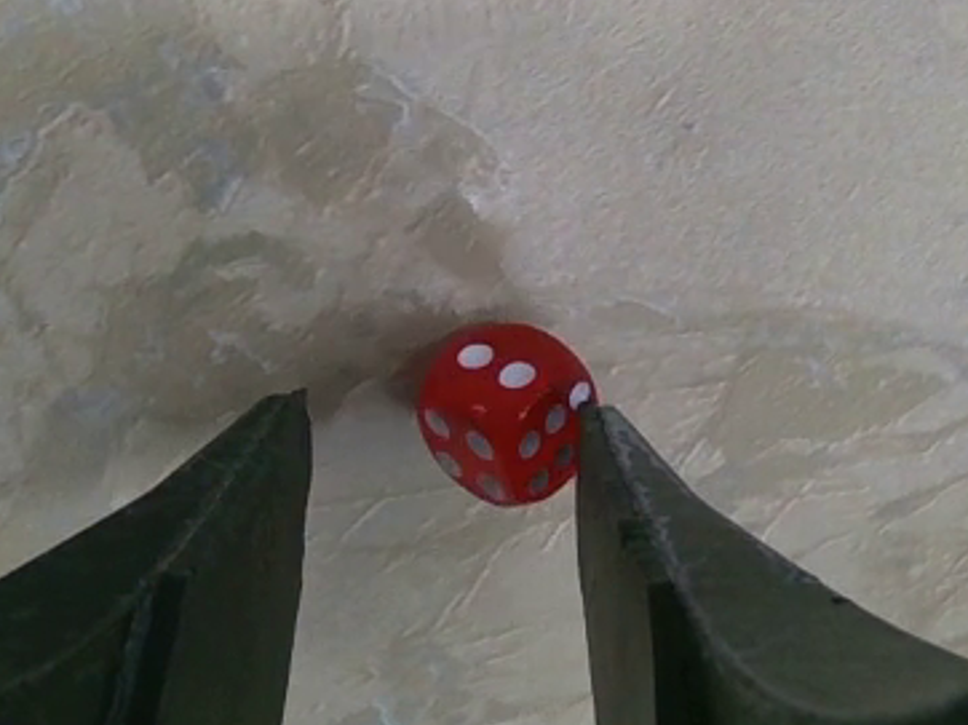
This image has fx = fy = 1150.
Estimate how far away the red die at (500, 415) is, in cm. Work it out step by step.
Actual size ≈ 2.4 cm
Opposite edges: (479, 496), (524, 325)
Size in the image = sqrt((524 - 479)^2 + (496 - 325)^2) = 177 px
Distance from the camera = focal length * actual size / size in the image = 1150 * 2.4 / 177 = 15.6 cm
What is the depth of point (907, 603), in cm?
20.9
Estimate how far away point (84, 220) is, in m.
0.138
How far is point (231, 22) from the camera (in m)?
0.134
